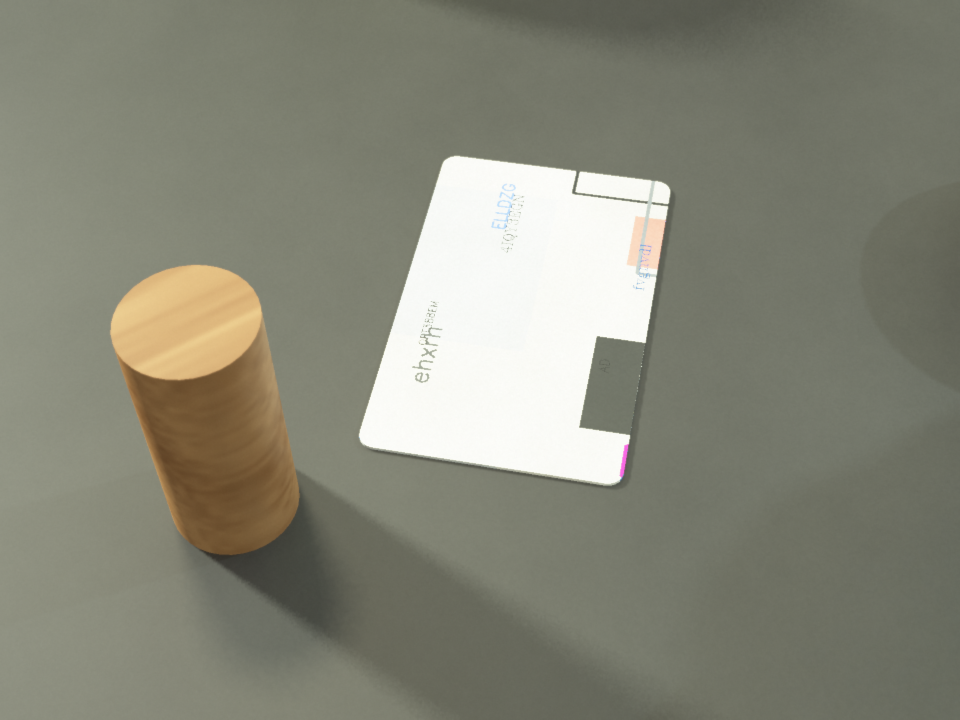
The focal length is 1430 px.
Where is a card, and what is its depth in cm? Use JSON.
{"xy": [522, 322], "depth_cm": 30.8}
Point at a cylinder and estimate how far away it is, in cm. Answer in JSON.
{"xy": [208, 405], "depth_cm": 23.8}
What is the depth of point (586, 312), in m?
0.310
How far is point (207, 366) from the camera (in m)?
0.233
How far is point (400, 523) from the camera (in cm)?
27.8
